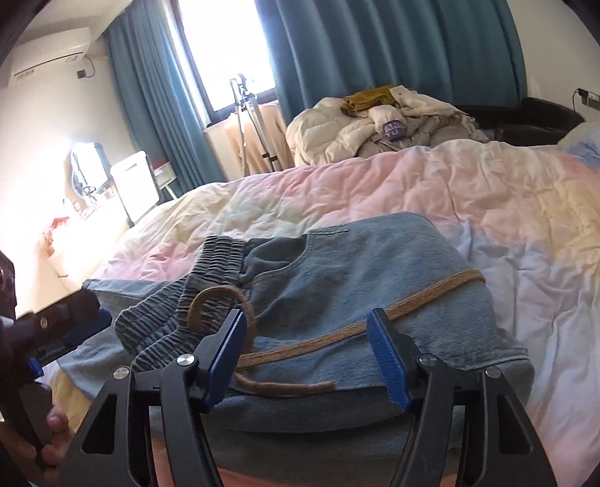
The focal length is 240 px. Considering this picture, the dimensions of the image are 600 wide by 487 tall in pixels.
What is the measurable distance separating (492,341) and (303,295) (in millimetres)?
151

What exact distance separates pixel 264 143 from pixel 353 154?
563 mm

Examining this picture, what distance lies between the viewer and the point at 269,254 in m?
0.249

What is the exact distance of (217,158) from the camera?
5.528ft

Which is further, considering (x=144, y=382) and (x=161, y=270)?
(x=161, y=270)

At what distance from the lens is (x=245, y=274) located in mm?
222

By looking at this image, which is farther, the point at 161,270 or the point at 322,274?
the point at 161,270

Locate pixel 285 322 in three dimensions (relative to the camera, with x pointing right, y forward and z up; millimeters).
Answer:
(-12, 187, -64)

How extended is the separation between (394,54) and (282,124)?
852 millimetres

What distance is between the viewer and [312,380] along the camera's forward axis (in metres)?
0.133

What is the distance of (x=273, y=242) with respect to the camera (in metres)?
0.262

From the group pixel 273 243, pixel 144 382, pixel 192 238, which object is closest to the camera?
pixel 144 382

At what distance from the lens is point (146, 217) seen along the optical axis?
656 mm

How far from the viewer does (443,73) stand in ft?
3.101

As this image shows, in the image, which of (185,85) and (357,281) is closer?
(357,281)

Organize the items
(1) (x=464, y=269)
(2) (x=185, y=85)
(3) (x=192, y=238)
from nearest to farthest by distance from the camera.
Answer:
(1) (x=464, y=269)
(3) (x=192, y=238)
(2) (x=185, y=85)

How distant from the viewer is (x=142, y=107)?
139.3cm

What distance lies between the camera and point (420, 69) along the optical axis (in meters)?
0.995

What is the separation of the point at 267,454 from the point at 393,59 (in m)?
1.606

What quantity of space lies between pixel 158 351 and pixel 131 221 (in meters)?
1.268

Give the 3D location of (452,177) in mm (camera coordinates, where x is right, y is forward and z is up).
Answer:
(281, 365, 126)

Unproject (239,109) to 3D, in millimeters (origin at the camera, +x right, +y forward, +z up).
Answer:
(-349, 1186, 772)

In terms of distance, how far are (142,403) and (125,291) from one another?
0.351 meters
